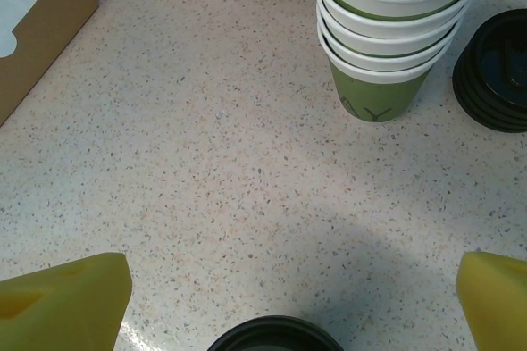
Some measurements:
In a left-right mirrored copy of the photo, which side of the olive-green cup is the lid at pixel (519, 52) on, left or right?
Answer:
Left
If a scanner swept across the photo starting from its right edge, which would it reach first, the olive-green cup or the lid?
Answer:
The lid
